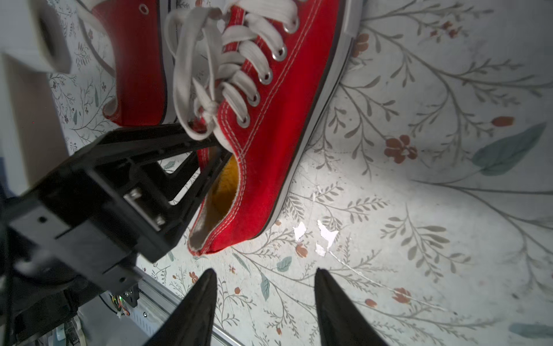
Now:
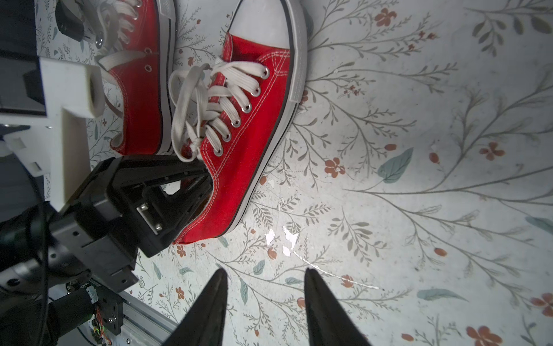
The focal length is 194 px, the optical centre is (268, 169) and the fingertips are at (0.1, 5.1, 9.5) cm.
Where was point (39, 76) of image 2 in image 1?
out of view
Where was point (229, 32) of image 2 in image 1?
out of view
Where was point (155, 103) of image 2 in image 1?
[155, 57]
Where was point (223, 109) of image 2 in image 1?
[245, 58]
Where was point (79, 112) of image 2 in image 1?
[31, 60]
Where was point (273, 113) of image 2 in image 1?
[319, 59]
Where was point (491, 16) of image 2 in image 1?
out of view
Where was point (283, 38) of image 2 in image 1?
out of view
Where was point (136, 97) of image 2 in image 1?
[130, 48]
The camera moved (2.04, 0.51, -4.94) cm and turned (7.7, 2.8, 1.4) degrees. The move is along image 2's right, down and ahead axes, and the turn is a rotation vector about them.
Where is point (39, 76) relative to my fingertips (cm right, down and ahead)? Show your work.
Match in image 1: out of view, so can't triangulate
Depth by eye ≈ 12.3 cm
Right of the camera ≈ -14.6 cm
Down from the camera ≈ -5.5 cm
From the fingertips = (right, down, depth) − fingertips = (-14.6, -5.5, 12.3) − (0.1, 5.1, 9.5) = (-14.7, -10.6, 2.8) cm
Is that point where the fingertips would close? no
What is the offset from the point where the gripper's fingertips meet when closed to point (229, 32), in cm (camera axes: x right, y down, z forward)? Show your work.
Match in image 1: out of view, so can't triangulate
Depth by eye ≈ 18.0 cm
Right of the camera ≈ -3.5 cm
Down from the camera ≈ -11.8 cm
From the fingertips = (right, down, depth) − fingertips = (-3.5, -11.8, 18.0) − (0.1, 5.1, 9.5) = (-3.6, -16.9, 8.5) cm
Is that point where the fingertips would close? no
